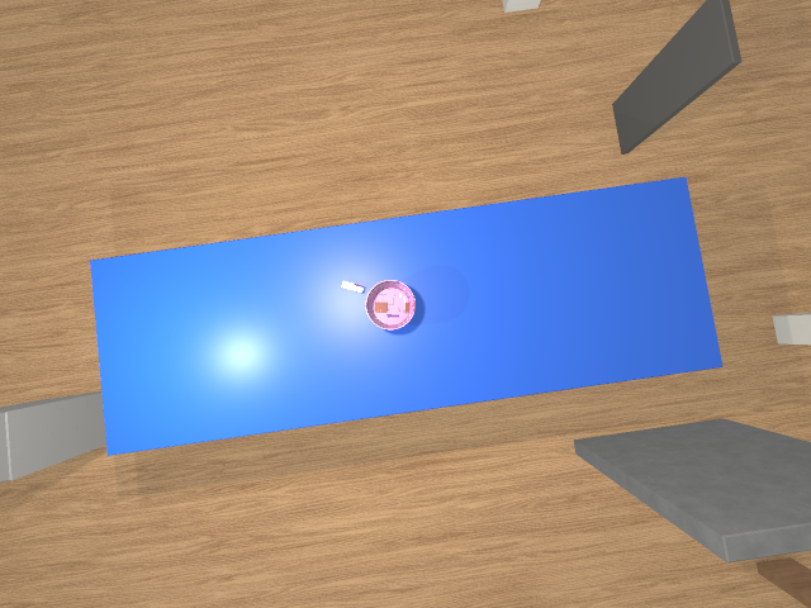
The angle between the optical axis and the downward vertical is 4 degrees.
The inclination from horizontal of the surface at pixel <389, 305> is 0 degrees.
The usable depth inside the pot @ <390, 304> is 7.8cm.
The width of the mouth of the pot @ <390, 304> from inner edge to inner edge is 13.6cm.
